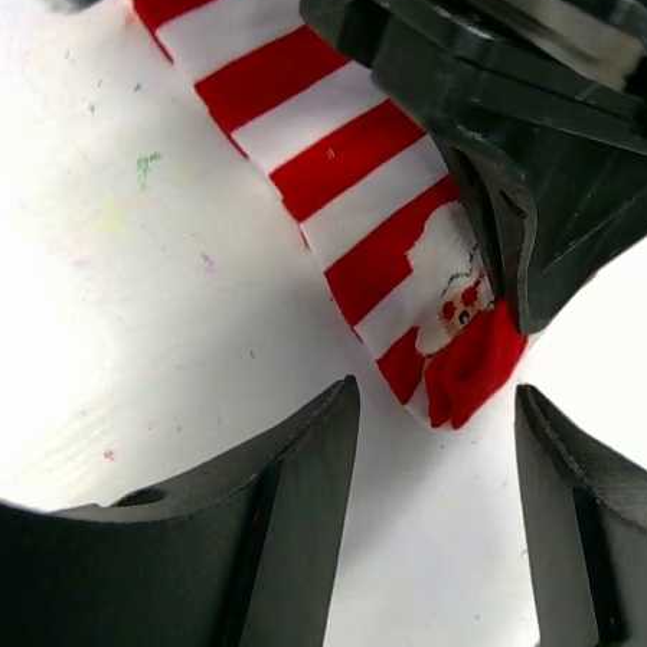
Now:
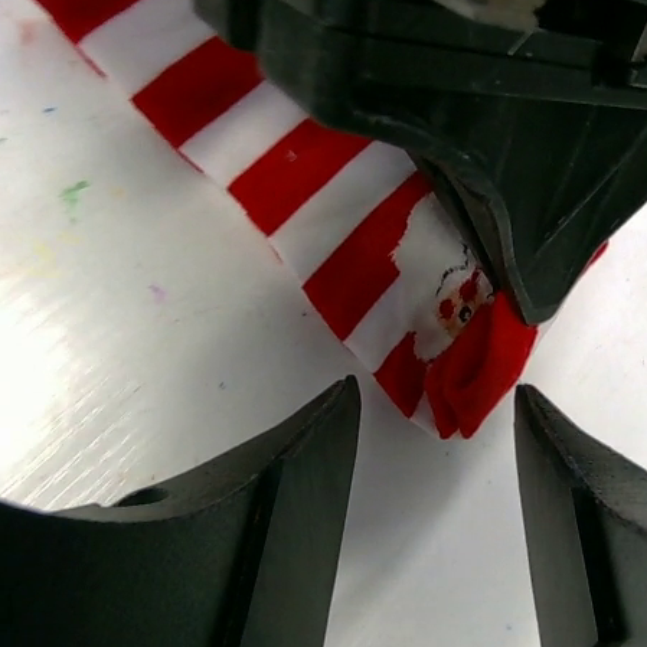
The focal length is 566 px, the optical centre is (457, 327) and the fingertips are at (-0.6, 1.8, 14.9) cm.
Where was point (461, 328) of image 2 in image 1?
[459, 329]
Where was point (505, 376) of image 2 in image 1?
[497, 377]
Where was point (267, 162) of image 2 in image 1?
[307, 156]
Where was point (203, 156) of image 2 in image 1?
[251, 144]
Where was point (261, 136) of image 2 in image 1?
[305, 133]
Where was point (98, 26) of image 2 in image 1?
[175, 17]
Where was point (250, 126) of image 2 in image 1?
[296, 122]
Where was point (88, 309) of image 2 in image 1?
[145, 267]
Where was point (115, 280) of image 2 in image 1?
[172, 245]
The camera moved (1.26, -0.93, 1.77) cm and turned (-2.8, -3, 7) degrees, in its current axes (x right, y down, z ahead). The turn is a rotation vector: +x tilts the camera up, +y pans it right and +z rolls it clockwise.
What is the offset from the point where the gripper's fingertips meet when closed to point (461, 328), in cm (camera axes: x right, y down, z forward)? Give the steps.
In image 1: (459, 329)
Lens distortion: small
Without the rotation = (459, 329) rotated by (2.8, 3, -7) degrees = (487, 299)
Shift in y = 299 − 328 = -29 px
Pixels from centre = 299 − 327 = -28 px
Depth = (focal length × move down − pixels from centre × move ahead) / shift = (566 × (-0.93) − (-28) × 1.77) / (-29) = (-526.38 − (-49.56)) / (-29) = -476.82 / (-29) = 16.4 cm
Right of the camera = (x − centre x) × depth / focal length = (461 − 457) × 16.4 / 566 = 0.1 cm
Down from the camera = (y − centre y) × depth / focal length = (328 − 327) × 16.4 / 566 = 0.0 cm
Offset = (right, down, depth) − fingertips = (0.1, 0.0, 16.4) − (-0.6, 1.8, 14.9) = (0.7, -1.8, 1.5) cm
Would closing now pinch that exact spot? no
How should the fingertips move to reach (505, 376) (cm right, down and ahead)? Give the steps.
In image 1: (497, 377)
Lens distortion: small
Without the rotation = (497, 377) rotated by (2.8, 3, -7) degrees = (531, 342)
Shift in y = 342 − 376 = -34 px
Pixels from centre = 342 − 327 = 15 px
Depth = (focal length × move down − pixels from centre × move ahead) / shift = (566 × (-0.93) − 15 × 1.77) / (-34) = (-526.38 − 26.55) / (-34) = -552.93 / (-34) = 16.3 cm
Right of the camera = (x − centre x) × depth / focal length = (505 − 457) × 16.3 / 566 = 1.4 cm
Down from the camera = (y − centre y) × depth / focal length = (376 − 327) × 16.3 / 566 = 1.4 cm
Offset = (right, down, depth) − fingertips = (1.4, 1.4, 16.3) − (-0.6, 1.8, 14.9) = (2.0, -0.4, 1.4) cm
Would closing now pinch that exact spot? maybe
